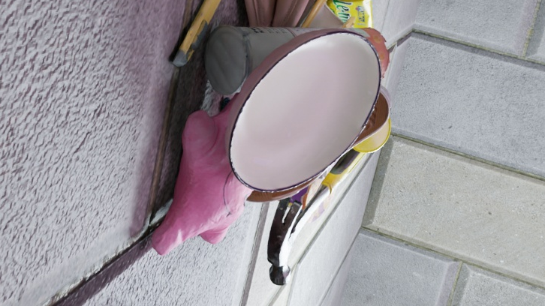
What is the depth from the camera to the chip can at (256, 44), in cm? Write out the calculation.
Edges: (205, 63), (383, 36)
Actual size across the view: about 19.8 cm
Size in the image = sqrt((383 - 205)^2 + (63 - 36)^2) = 180 px
Focal length: about 690 px
Distance = focal length * actual size / size in the image = 690 * 19.8 / 180 = 75.9 cm
